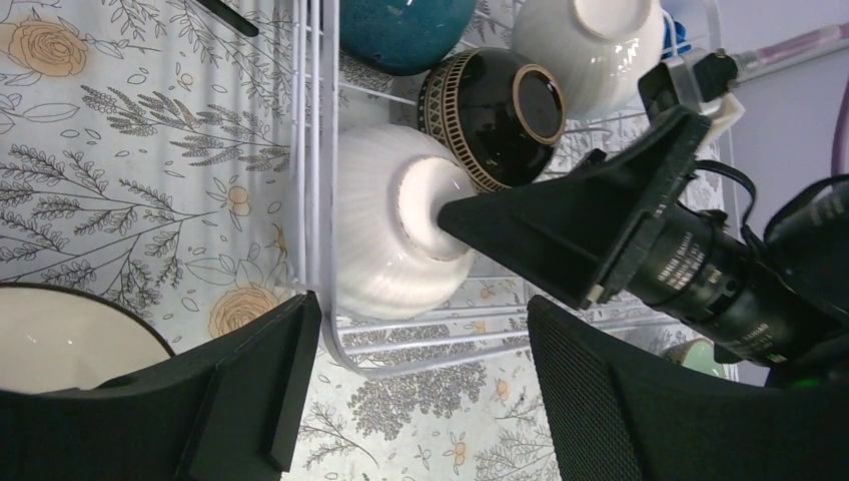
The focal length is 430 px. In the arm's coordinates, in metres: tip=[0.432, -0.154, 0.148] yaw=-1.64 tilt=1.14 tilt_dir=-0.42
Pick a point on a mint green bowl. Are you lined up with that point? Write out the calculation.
Mint green bowl: pixel (702, 356)
Spot straight below the gripper: (333, 301)
Offset right in the image ~ 0.435 m
Offset up in the image ~ -0.053 m
Image right, in the arm's axes = (cos(yaw), sin(yaw)) = (cos(-1.64), sin(-1.64)) = (-0.069, -0.998)
Image up, in the arm's axes = (-sin(yaw), cos(yaw)) = (0.998, -0.069)
Move = offset right * image right + offset up * image up = 0.435 * (-0.069, -0.998) + (-0.053) * (0.998, -0.069) = (-0.083, -0.430) m
Goal = tip + move = (0.432, -0.154) + (-0.083, -0.430) = (0.349, -0.584) m
Length of the move = sqrt((-0.083)**2 + (-0.430)**2) = 0.438 m
Lined up (within 0.02 m)? 0.438 >= 0.02, so no
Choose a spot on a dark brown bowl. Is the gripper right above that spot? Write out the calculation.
Dark brown bowl: pixel (498, 112)
Spot straight below the gripper: (333, 301)
Offset right in the image ~ 0.098 m
Offset up in the image ~ 0.117 m
Image right, in the arm's axes = (cos(yaw), sin(yaw)) = (cos(-1.64), sin(-1.64)) = (-0.069, -0.998)
Image up, in the arm's axes = (-sin(yaw), cos(yaw)) = (0.998, -0.069)
Move = offset right * image right + offset up * image up = 0.098 * (-0.069, -0.998) + 0.117 * (0.998, -0.069) = (0.110, -0.106) m
Goal = tip + move = (0.432, -0.154) + (0.110, -0.106) = (0.542, -0.260) m
Length of the move = sqrt(0.110**2 + (-0.106)**2) = 0.153 m
Lined up (within 0.02 m)? 0.153 >= 0.02, so no
